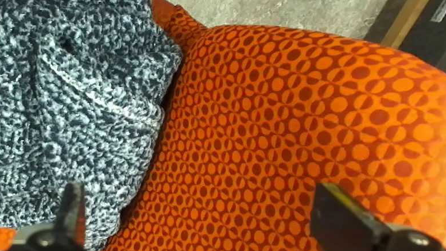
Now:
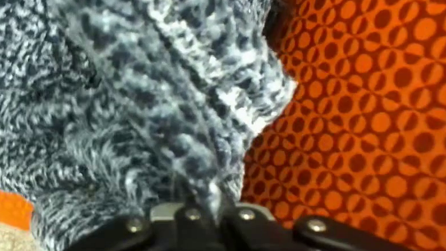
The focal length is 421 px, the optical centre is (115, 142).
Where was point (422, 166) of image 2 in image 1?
[256, 182]
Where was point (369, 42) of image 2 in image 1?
[223, 107]
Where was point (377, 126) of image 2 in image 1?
[234, 159]
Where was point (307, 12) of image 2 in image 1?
[189, 81]
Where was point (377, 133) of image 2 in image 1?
[235, 163]
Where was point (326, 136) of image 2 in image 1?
[211, 165]
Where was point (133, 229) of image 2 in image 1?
on the gripper
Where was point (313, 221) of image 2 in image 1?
on the gripper
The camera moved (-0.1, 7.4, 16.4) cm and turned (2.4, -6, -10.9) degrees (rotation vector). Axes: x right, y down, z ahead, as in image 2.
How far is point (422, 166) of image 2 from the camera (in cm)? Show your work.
Match in image 1: (256, 182)
Lens distortion: small
With the camera's turn undone = (256, 182) rotated by (-2.4, 6, 10.9) degrees = (295, 233)
Disparity in x = 295 - 422 = -127 px
Pixels from centre = 295 - 115 = 180 px
Depth = (focal length · move right - pixels from centre · move ahead) / disparity = (421 · (-0.1) - 180 · 16.4) / (-127) = (-42.1 - 2952) / (-127) = -2994.1 / (-127) = 23.6 cm
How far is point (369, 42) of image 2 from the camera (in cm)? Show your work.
Match in image 1: (223, 107)
Lens distortion: small
With the camera's turn undone = (223, 107) rotated by (-2.4, 6, 10.9) degrees = (274, 150)
Disparity in y = 150 - 42 = 108 px
Pixels from centre = 150 - 142 = 8 px
Depth = (focal length · move down - pixels from centre · move ahead) / disparity = (421 · 7.4 - 8 · 16.4) / 108 = (3115.4 - 131.2) / 108 = 2984.2 / 108 = 27.6 cm
